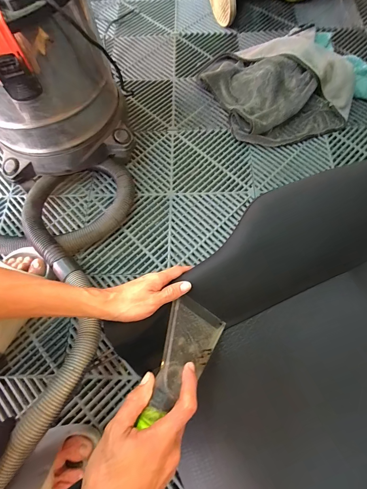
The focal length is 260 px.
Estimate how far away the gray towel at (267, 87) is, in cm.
69.7
